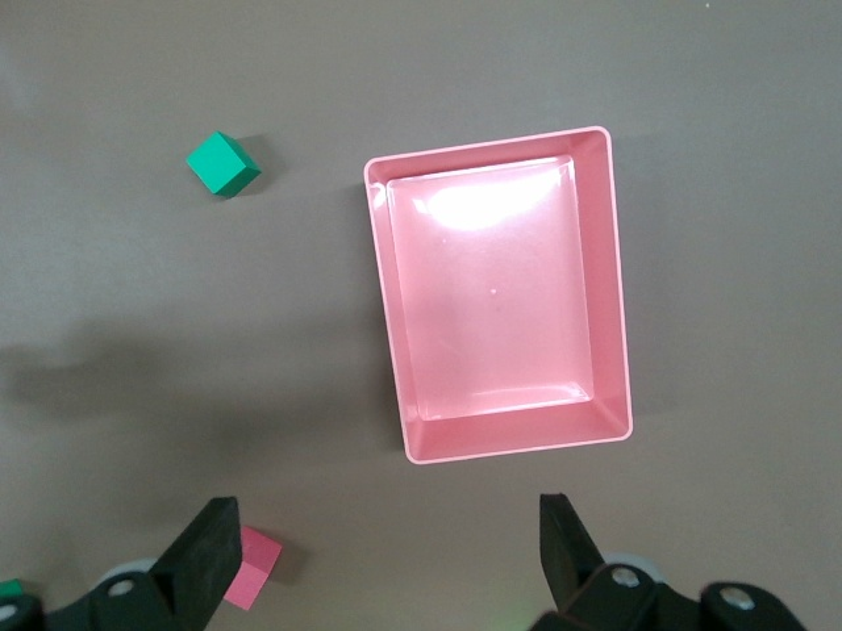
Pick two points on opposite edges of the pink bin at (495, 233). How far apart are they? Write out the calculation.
Physical span: about 32.4 cm
Opposite edges: (485, 143), (523, 449)
Apparent span = sqrt((523 - 485)^2 + (449 - 143)^2) = 308 px
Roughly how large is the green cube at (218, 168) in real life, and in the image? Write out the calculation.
Physical span: about 5.4 cm
Opposite edges: (204, 182), (241, 149)
Apparent span = sqrt((241 - 204)^2 + (182 - 149)^2) = 50 px
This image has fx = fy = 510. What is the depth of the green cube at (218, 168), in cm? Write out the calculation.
Depth = focal length * physical span / apparent span = 510 * 5.4 / 50 = 55.1 cm
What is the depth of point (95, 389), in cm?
64.8
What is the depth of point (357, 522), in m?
0.668
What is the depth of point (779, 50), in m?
0.557
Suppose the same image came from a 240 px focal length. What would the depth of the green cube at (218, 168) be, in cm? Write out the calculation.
Depth = focal length * physical span / apparent span = 240 * 5.4 / 50 = 25.9 cm
